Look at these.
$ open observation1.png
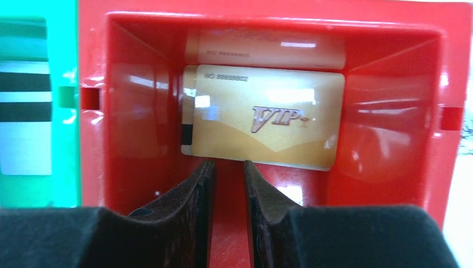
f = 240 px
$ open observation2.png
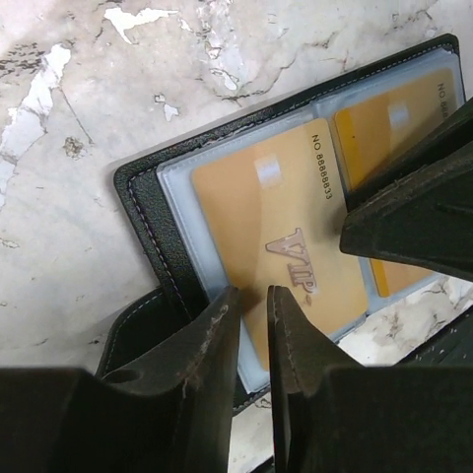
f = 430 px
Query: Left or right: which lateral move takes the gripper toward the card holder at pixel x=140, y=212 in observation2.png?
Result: left
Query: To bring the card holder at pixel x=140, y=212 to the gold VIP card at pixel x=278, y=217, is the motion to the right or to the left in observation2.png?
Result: right
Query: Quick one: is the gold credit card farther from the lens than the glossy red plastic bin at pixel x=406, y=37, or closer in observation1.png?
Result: farther
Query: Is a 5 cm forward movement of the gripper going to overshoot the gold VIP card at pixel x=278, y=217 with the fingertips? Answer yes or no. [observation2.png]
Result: yes
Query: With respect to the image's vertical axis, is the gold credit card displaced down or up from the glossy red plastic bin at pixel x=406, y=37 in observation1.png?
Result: down
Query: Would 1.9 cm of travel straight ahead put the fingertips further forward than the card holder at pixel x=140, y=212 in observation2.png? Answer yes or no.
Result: yes
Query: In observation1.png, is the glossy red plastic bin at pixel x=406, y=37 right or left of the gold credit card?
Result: right
